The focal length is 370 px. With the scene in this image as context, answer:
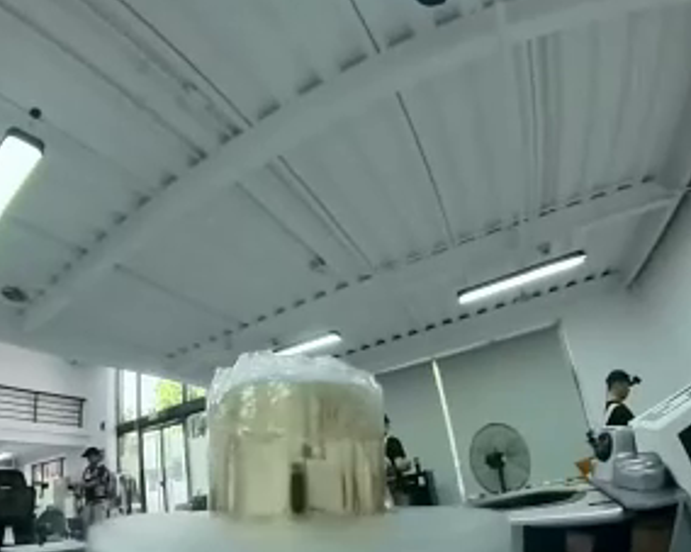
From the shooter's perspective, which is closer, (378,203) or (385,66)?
(385,66)

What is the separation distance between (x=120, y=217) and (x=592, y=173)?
11.640 feet

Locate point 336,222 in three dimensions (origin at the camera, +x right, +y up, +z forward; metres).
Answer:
(-0.063, 0.418, 2.948)

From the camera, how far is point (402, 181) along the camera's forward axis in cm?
269.3

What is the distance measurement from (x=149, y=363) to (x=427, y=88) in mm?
4315

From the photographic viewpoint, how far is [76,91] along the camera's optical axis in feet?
5.45

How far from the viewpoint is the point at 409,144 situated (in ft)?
8.00

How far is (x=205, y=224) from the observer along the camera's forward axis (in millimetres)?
2712

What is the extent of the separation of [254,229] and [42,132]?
157.5 cm

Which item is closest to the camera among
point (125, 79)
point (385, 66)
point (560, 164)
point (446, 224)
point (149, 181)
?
point (125, 79)

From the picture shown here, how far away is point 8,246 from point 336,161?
8.532 ft

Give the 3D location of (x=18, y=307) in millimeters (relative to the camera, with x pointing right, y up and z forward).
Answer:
(-3286, -111, 2940)

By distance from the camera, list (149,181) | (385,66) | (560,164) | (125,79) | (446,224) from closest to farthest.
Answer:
(125,79), (385,66), (149,181), (560,164), (446,224)

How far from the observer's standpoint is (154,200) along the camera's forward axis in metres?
2.42

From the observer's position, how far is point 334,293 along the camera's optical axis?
3806mm

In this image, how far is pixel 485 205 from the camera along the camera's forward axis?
2988 mm

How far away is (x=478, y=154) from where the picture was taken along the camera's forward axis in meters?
2.55

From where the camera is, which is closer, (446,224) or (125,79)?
(125,79)

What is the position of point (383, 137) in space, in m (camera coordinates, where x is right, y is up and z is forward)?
(0.239, 0.867, 2.365)

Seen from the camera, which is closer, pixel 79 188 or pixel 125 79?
pixel 125 79

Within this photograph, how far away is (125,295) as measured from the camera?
3.19 metres

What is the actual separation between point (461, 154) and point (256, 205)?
1.43 metres

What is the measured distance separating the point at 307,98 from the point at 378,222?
1.20 meters
